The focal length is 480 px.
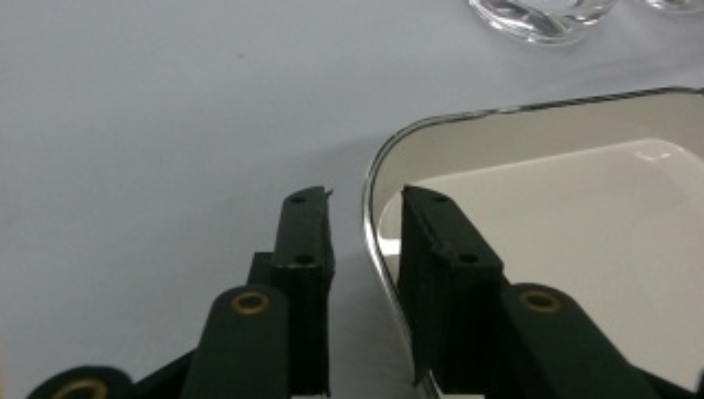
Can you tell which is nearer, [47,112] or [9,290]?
[9,290]

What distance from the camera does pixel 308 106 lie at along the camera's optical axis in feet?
0.57

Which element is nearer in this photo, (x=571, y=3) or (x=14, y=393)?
(x=14, y=393)

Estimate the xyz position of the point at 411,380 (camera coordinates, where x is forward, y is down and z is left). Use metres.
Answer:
(0.137, 0.052, -0.017)

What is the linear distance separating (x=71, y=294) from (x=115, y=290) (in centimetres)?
1.2

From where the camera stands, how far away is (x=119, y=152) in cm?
15.7

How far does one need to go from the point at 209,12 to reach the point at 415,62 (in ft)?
0.28

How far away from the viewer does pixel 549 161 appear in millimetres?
177

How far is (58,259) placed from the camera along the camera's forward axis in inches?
5.45

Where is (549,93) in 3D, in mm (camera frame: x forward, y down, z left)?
(193, -43, -78)

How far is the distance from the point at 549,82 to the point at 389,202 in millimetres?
89

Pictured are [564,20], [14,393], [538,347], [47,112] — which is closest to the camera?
[538,347]

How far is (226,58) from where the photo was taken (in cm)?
18.0

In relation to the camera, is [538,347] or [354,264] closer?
[538,347]

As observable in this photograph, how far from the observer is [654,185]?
17.7 centimetres

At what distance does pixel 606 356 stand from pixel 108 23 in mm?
195

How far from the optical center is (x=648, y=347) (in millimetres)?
145

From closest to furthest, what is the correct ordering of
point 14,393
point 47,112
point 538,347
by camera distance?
point 538,347 → point 14,393 → point 47,112

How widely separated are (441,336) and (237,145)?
0.357 ft

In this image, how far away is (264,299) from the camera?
7.2cm

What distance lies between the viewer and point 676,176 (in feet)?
0.59

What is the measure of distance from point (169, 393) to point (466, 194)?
0.404 ft

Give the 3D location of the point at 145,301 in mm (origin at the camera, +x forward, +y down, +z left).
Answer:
(137, 30, 61)
